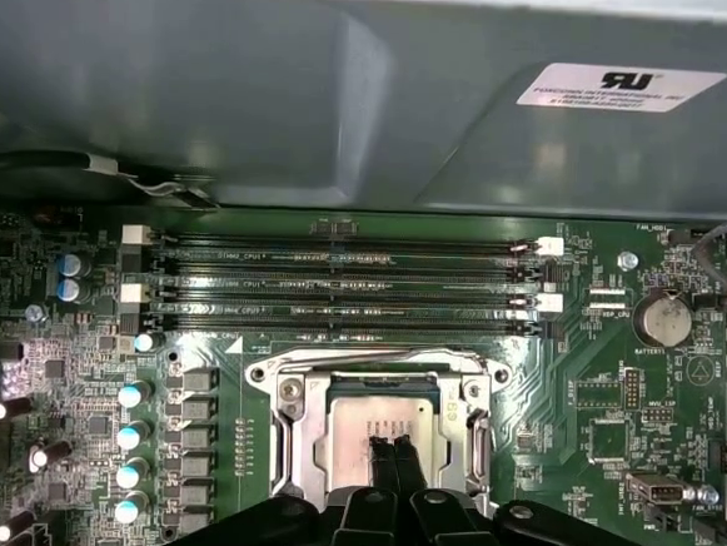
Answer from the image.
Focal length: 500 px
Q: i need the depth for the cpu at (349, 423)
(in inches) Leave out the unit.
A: 7.3
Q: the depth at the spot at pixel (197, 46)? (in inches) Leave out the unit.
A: 3.3
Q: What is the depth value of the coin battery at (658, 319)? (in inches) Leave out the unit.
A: 7.7
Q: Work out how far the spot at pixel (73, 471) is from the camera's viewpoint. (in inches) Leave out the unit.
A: 7.2
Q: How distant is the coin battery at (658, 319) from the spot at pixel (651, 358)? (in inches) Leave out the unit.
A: 0.7
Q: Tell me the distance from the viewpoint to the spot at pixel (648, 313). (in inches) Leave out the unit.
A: 7.7
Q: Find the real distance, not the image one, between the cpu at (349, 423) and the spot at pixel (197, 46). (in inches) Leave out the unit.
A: 5.5
